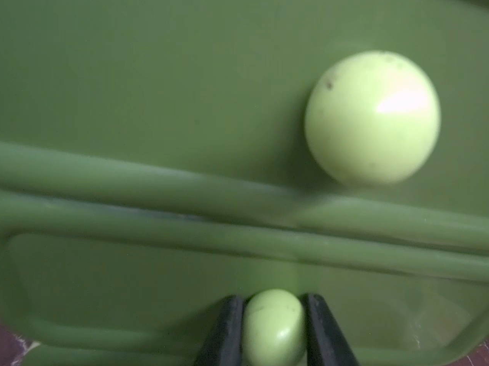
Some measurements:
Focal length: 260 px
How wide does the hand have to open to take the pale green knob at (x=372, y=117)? Approximately 1.1 in.
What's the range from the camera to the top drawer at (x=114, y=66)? Approximately 2.2 in.
